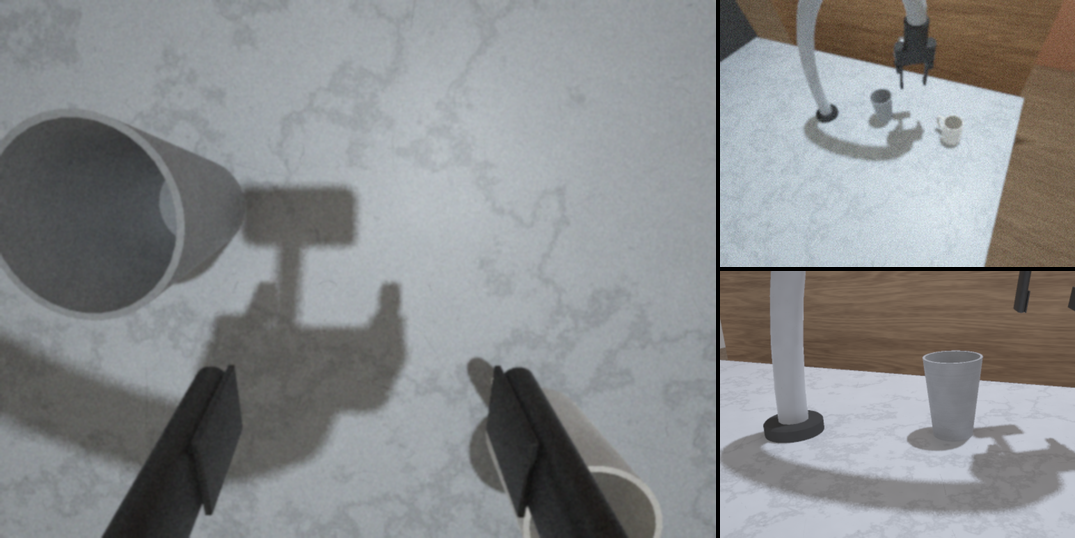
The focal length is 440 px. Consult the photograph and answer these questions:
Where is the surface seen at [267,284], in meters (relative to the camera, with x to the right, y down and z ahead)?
(-0.058, 0.010, 0.287)

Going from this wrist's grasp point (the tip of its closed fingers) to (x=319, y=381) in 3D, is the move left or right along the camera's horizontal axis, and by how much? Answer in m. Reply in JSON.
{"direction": "left", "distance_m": 0.028}

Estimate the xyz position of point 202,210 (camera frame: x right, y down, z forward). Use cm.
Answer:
(-6.7, -2.5, 19.1)

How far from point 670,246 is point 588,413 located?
117 mm

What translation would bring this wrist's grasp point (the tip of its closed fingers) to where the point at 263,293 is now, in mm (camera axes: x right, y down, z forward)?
(-63, -16, 175)

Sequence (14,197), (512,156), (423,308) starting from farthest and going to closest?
(423,308) > (512,156) > (14,197)

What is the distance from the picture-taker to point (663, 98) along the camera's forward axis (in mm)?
253

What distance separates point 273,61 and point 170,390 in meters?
0.226

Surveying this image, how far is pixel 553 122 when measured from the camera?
0.259 metres

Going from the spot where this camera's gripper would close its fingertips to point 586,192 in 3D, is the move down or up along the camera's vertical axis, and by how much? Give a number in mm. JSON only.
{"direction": "up", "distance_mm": 79}

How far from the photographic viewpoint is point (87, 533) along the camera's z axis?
0.333m

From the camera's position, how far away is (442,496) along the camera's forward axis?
30.9 cm

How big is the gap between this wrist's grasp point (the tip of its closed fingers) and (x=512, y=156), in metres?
0.202

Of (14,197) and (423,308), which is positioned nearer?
(14,197)

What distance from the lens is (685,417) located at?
11.35 inches

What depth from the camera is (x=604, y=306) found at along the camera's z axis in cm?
27.8

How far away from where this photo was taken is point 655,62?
250 mm

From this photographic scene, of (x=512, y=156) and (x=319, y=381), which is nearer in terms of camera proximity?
(x=512, y=156)

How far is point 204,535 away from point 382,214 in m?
0.268

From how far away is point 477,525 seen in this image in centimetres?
31.2

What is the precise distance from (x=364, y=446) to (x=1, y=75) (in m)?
0.330

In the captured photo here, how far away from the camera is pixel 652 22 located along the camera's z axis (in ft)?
0.807

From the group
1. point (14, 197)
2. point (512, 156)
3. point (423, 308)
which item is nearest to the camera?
point (14, 197)

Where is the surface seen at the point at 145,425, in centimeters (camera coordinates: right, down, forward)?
(-15.0, 11.0, 31.2)

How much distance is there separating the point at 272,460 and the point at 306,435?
3.2 cm

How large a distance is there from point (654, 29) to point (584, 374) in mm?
206

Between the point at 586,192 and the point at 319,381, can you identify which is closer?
the point at 586,192
